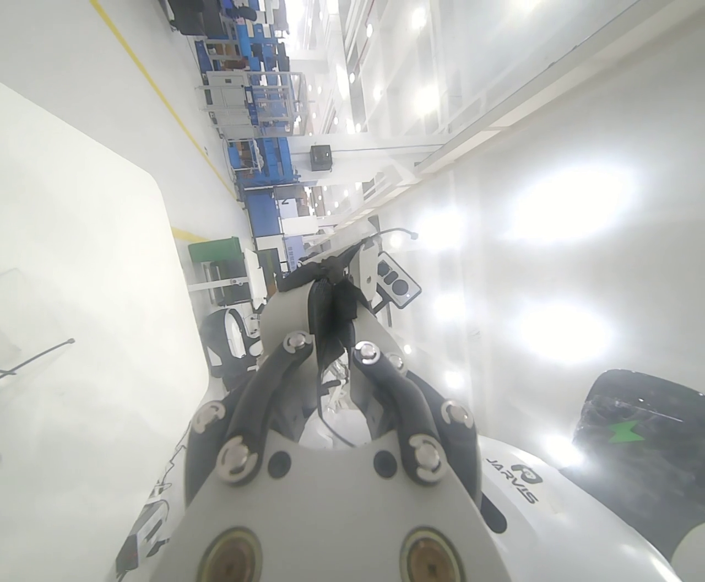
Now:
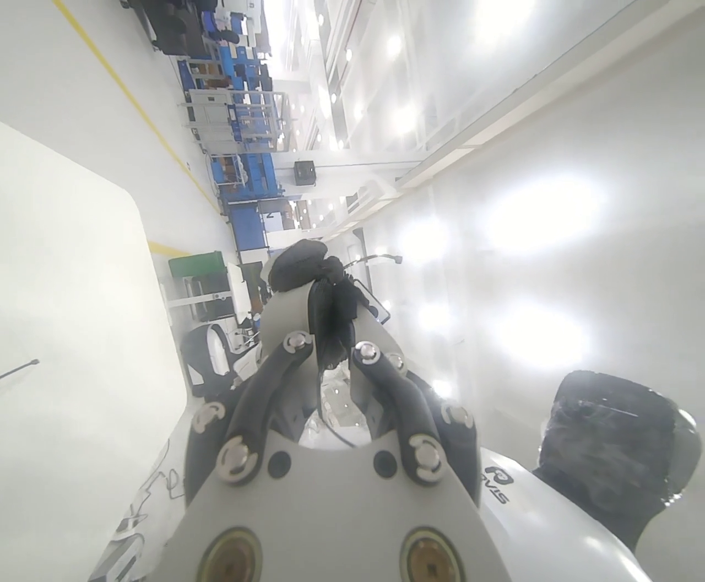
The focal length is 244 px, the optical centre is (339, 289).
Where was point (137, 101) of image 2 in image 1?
[156, 84]
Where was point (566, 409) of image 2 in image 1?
[600, 409]
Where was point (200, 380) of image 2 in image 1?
[219, 362]
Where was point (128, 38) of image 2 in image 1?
[146, 18]
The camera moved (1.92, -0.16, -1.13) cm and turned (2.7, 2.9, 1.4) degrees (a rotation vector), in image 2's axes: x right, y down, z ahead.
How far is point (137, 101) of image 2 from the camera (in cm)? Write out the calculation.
Same point in image 1: (156, 84)
Lens distortion: small
Corrected for the turn = (156, 84) rotated by (-2.7, -2.9, -1.4) degrees = (138, 100)
Parallax in x = 138 - 137 = 1 px, too small to triangulate
Depth by eye ~ 240.2 cm
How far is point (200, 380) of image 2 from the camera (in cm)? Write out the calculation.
Same point in image 1: (219, 362)
Lens distortion: small
Corrected for the turn = (219, 362) rotated by (-2.7, -2.9, -1.4) degrees = (203, 380)
Parallax in x = 203 - 200 = 3 px, too small to triangulate
Depth by eye ~ 230.6 cm
